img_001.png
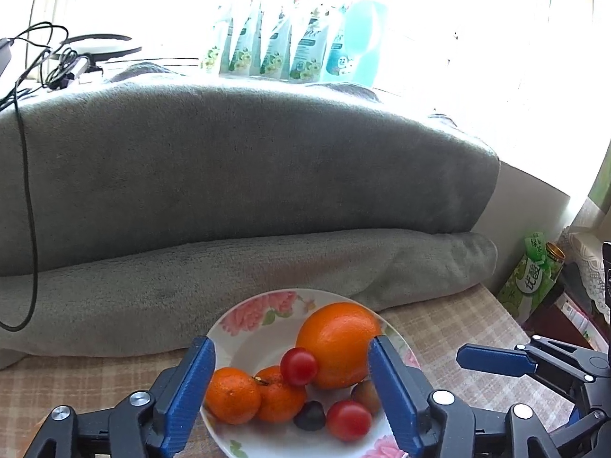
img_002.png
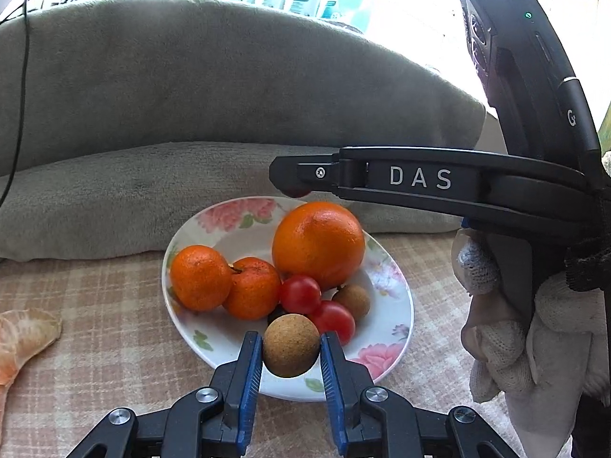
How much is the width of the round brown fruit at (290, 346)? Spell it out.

two centimetres

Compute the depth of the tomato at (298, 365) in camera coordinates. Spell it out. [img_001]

eighteen centimetres

